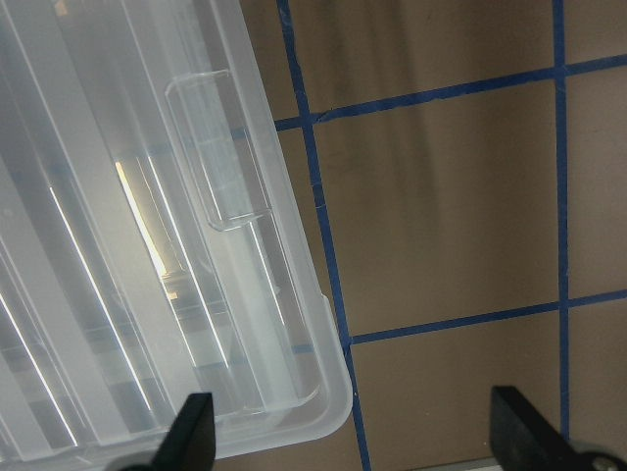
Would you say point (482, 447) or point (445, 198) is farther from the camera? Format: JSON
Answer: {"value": "point (482, 447)"}
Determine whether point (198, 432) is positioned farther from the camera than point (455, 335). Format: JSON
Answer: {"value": false}
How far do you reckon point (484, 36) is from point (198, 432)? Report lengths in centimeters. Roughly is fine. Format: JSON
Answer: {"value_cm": 41}
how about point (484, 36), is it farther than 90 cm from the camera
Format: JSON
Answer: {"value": false}
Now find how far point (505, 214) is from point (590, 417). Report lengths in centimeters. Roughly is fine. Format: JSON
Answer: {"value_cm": 28}
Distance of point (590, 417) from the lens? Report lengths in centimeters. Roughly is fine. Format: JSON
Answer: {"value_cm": 53}
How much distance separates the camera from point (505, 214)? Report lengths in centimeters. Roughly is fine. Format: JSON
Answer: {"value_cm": 46}
